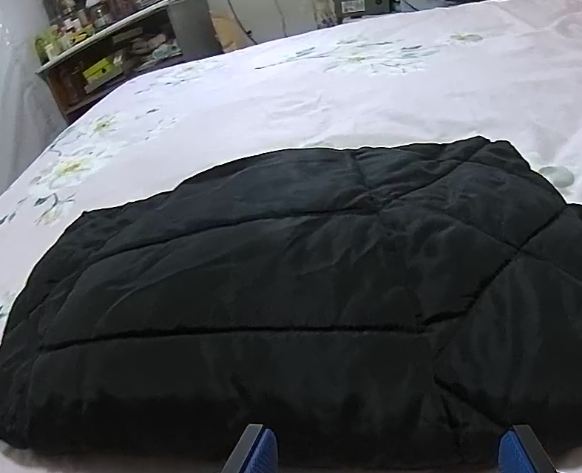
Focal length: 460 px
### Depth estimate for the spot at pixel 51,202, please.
About 27.7 inches

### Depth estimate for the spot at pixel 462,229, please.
About 9.3 inches

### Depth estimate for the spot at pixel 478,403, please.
About 7.3 inches

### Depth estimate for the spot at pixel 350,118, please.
About 23.8 inches

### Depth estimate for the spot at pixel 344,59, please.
About 33.6 inches

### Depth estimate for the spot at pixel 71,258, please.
About 14.9 inches

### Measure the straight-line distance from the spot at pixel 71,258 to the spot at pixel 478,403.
About 13.8 inches

